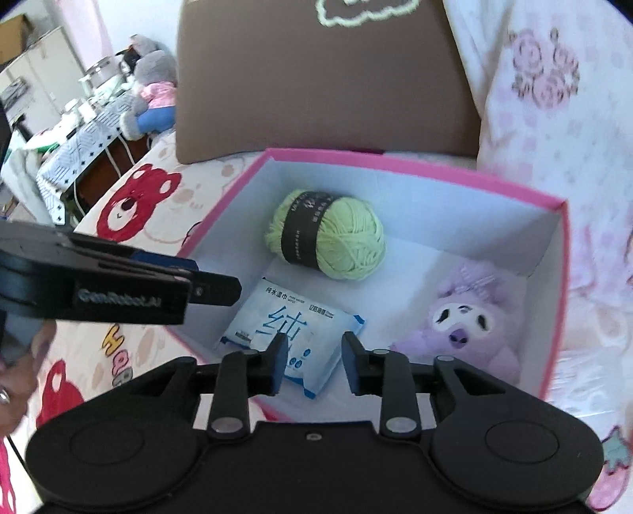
distance from camera to the point at 406,67?
1) 217.9 cm 2) 105.9 cm 3) 25.0 cm 4) 51.4 cm

3)

Please report the distance between the lens and the point at 237,30.
1) 51.9 cm 2) 34.3 cm

2)

How much distance separates the camera from the point at 482,227?
1) 21.3 cm 2) 44.6 cm

1)

